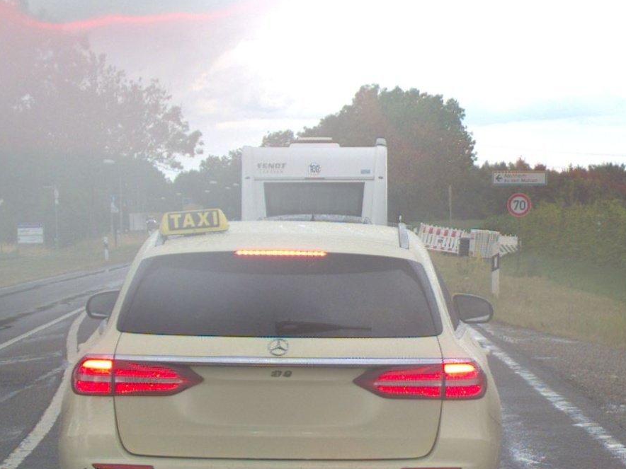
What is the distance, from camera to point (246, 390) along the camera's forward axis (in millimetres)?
9300

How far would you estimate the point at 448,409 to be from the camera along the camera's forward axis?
30.1 ft

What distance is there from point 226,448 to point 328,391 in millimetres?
447

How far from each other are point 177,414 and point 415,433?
91cm

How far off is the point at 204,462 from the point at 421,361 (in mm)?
916

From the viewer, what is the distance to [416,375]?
30.2 feet

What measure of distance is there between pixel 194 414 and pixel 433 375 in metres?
0.92

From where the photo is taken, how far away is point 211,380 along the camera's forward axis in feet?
30.4

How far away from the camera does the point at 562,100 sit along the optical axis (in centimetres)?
6205

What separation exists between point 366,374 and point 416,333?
0.24m

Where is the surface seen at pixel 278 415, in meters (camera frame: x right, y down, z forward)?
(-0.13, 0.69, 9.30)

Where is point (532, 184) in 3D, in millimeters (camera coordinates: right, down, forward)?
(5621, -1283, 62030)

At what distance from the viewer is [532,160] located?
62.1 m

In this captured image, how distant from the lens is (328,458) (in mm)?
9217

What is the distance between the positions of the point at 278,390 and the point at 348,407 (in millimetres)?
275

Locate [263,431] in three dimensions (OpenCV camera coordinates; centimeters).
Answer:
(-19, 75, 923)

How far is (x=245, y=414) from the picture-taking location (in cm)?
930

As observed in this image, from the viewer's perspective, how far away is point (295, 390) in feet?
30.4
